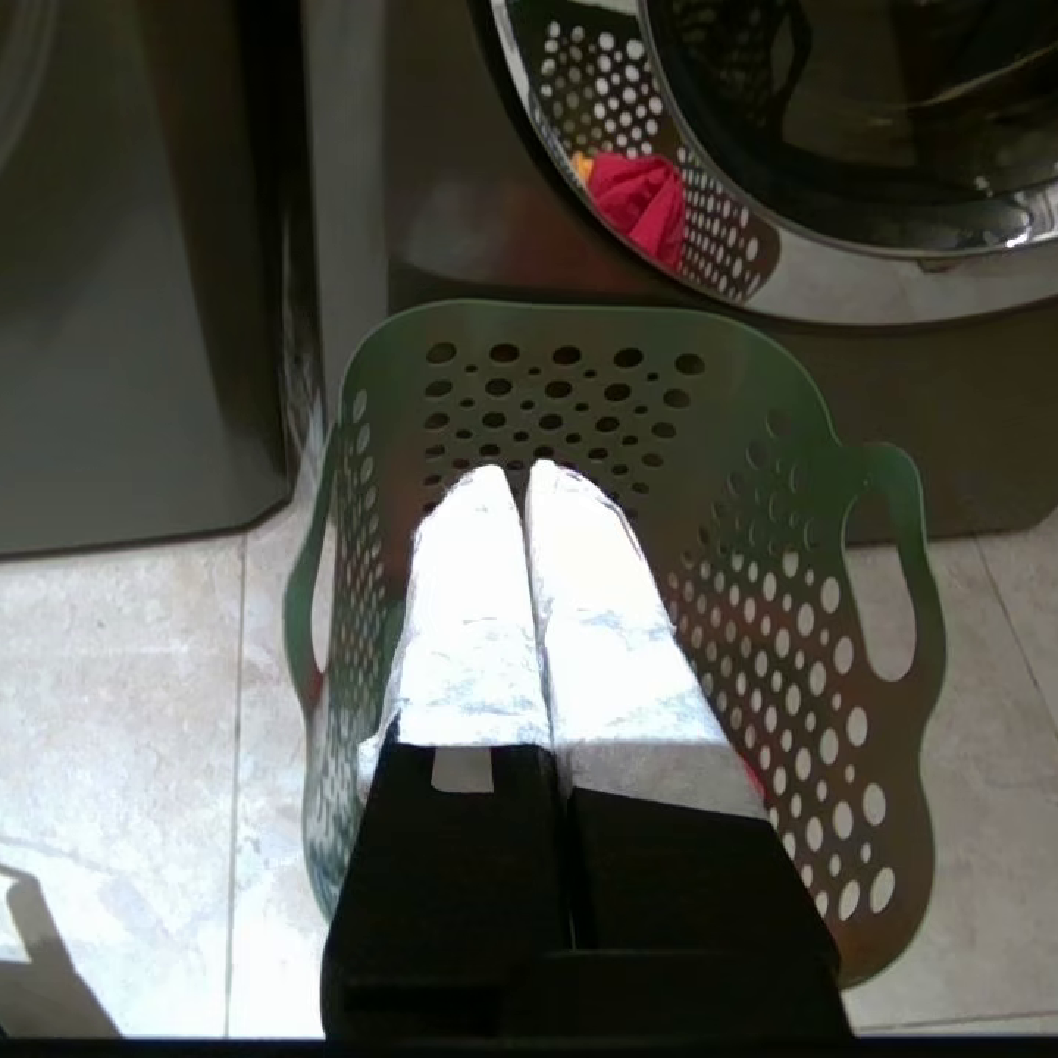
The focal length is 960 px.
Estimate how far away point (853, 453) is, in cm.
49.9
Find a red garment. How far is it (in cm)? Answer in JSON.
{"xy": [637, 188], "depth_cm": 49.7}
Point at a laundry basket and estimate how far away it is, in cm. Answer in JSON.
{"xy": [644, 394], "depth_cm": 61.8}
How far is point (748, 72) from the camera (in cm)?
48.0
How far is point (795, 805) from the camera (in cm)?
53.0
